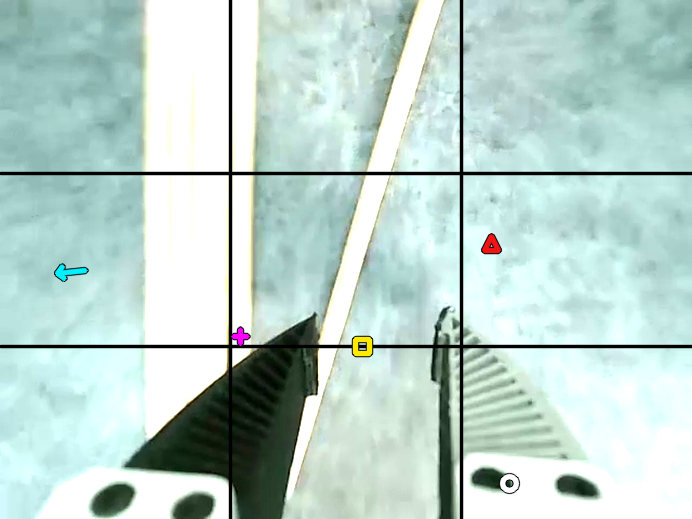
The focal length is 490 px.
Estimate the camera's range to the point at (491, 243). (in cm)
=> 12.9
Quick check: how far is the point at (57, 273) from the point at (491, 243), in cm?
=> 11.9
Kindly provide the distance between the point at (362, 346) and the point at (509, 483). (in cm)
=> 6.8
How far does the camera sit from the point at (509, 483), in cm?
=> 7.5
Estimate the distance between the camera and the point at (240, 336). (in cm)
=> 13.9
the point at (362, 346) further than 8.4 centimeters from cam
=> Yes.
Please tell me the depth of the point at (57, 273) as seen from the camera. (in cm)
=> 13.6
